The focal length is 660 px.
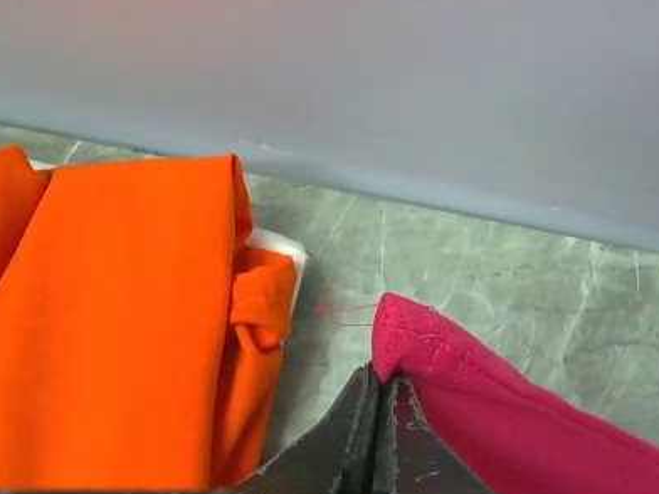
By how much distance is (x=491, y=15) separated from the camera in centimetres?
17.4

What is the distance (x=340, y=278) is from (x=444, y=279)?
0.04m

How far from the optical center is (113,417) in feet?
0.69

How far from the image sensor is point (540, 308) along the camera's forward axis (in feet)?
0.79

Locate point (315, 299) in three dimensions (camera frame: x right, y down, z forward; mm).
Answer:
(-5, 21, 260)

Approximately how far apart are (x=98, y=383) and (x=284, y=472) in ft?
0.48

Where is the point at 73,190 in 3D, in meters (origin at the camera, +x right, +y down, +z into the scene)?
(-0.092, -0.020, 0.255)

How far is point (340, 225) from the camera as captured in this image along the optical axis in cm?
26.9

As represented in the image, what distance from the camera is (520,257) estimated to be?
249 mm

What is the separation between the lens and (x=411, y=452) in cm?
9.1

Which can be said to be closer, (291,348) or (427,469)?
(427,469)

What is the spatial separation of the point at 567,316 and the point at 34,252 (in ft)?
0.64

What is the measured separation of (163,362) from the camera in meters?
0.21

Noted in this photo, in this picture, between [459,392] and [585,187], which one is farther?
[585,187]

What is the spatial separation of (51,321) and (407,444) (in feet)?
0.56

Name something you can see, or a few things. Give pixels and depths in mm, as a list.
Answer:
- cloth (548, 437): 169 mm

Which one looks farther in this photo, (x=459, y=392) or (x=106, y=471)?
(x=106, y=471)

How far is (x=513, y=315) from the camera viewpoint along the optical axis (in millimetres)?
242
